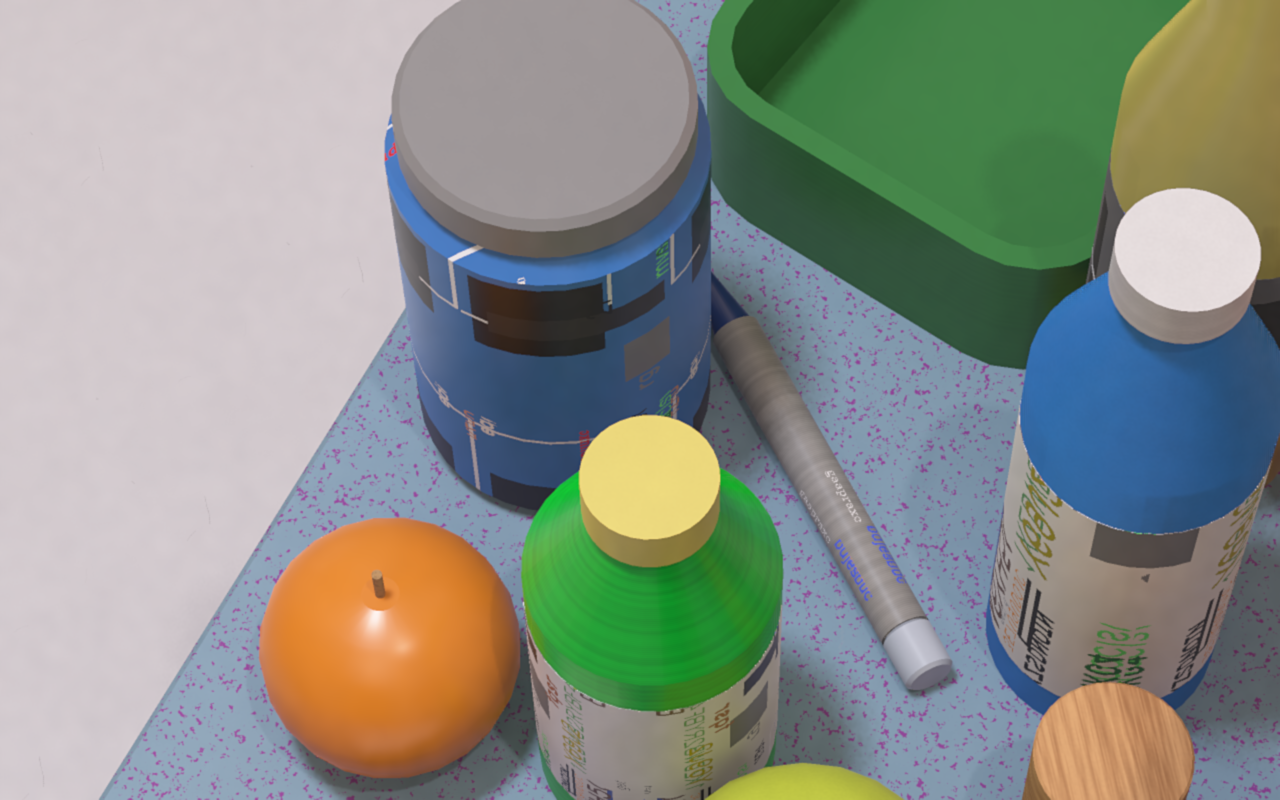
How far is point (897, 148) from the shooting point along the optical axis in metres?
0.93

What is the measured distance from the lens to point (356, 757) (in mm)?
806

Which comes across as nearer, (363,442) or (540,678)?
(540,678)

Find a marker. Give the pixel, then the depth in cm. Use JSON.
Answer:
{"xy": [827, 494], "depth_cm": 86.1}

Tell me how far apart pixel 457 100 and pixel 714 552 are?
0.12m

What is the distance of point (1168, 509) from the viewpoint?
738mm

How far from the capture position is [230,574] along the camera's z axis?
1605mm

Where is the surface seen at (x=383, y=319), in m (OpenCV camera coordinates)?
(-0.126, -0.040, 1.673)

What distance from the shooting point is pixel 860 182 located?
86.3cm

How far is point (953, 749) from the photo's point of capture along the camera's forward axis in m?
0.84

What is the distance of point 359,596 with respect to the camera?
0.80 m

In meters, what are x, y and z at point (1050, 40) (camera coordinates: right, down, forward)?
(0.114, -0.100, 0.942)

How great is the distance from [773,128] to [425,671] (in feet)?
0.58

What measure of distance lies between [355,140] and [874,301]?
85.4 centimetres

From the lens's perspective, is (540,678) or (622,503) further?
(540,678)

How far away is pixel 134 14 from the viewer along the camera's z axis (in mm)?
1767

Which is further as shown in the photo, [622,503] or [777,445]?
[777,445]

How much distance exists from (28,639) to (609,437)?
913 mm
